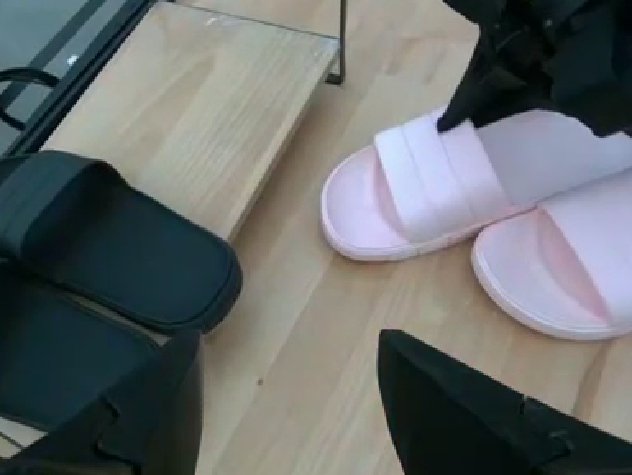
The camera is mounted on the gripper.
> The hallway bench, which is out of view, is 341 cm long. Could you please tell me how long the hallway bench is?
It is 341 cm.
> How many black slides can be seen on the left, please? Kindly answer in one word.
Two
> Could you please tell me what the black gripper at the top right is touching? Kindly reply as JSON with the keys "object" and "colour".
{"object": "slide sandal", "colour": "pink"}
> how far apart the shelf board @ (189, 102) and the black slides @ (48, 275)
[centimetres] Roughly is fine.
19
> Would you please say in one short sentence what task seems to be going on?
Robot grippers seem to be arranging pairs of slides around a low wooden shelf.
